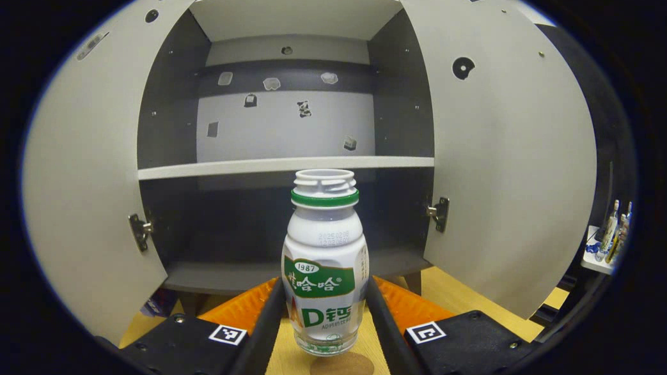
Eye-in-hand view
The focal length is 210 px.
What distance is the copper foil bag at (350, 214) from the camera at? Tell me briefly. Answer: No copper foil bag in view, so I can't say.
